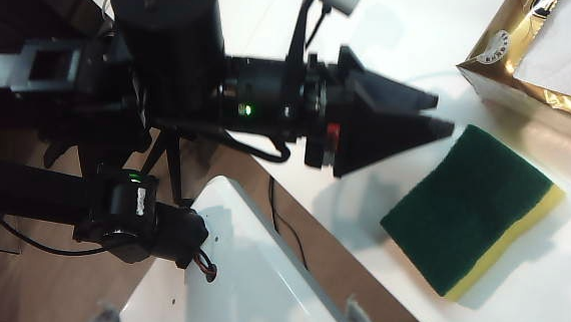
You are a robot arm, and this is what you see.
At full length, the sponge measures close to 10.0cm.
The cardboard box at 493,62 is at a depth of 29.4cm.
